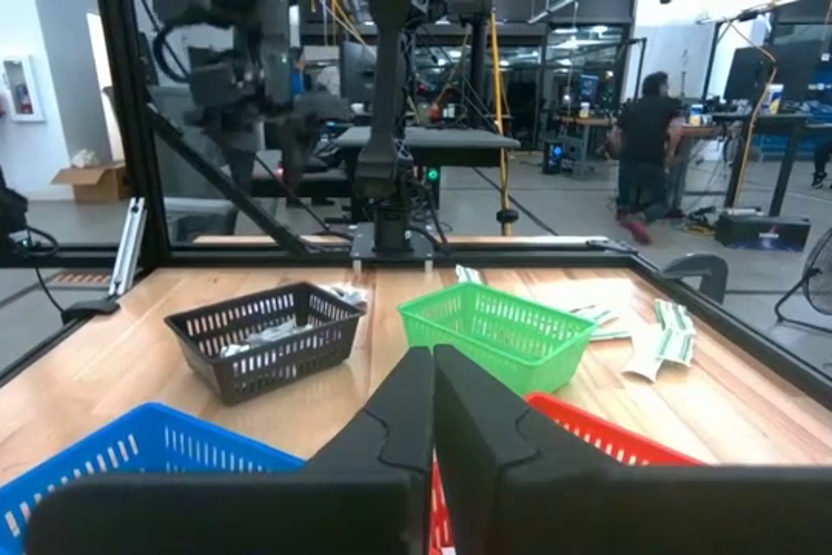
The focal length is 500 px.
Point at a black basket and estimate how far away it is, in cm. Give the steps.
Location: (214, 326)
Edges: (189, 363), (357, 318)
Size in pixels = √((357 − 189)² + (363 − 318)²) = 174 px
Real size ≈ 15.4 cm
Distance = focal length × real size ÷ size in pixels = 500 × 15.4 ÷ 174 = 44.3 cm
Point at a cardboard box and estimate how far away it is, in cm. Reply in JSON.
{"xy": [99, 182], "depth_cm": 400.5}
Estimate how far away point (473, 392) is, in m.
0.081
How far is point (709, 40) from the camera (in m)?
3.624
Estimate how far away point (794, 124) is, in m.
3.279
